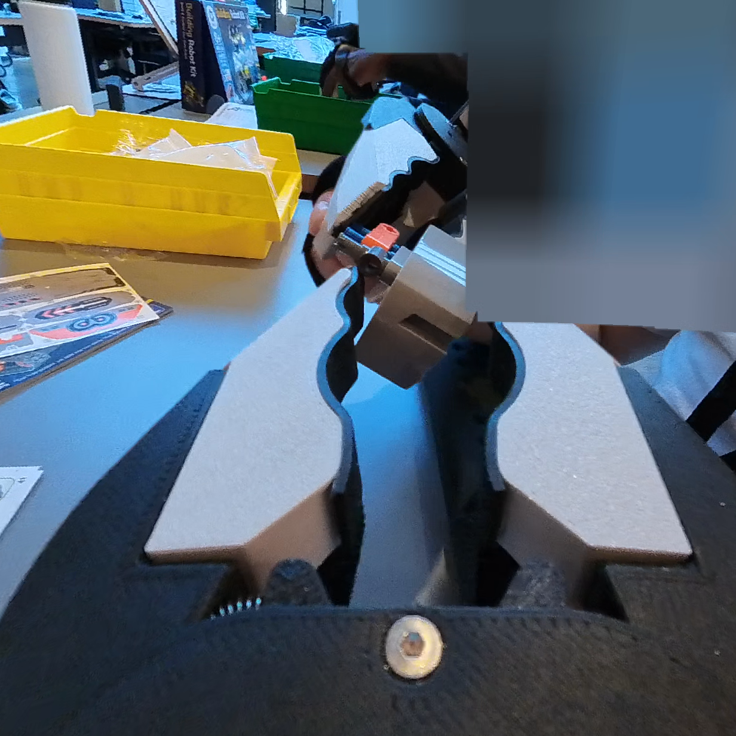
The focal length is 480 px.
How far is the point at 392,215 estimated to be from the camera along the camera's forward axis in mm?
230

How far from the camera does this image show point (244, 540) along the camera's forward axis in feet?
0.23

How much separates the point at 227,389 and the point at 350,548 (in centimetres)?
20.4

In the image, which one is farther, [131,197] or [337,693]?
[131,197]

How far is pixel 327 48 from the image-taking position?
1.53 metres

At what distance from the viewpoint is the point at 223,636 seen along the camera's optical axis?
57 millimetres

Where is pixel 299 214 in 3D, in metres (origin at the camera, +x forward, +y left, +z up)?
(0.685, 0.096, 0.225)

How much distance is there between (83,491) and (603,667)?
0.31 meters

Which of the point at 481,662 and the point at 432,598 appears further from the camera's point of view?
the point at 432,598

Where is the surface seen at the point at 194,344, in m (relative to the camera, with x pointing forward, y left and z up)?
(0.418, 0.140, 0.024)

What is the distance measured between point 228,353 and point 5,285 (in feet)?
0.71

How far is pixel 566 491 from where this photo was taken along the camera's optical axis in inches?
2.74

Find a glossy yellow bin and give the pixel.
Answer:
[122, 185]

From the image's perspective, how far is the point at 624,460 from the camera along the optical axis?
72 mm

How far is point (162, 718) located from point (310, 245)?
0.763 feet

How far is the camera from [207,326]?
0.44 meters

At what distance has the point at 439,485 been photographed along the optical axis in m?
0.32

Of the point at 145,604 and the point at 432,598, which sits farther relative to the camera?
the point at 432,598
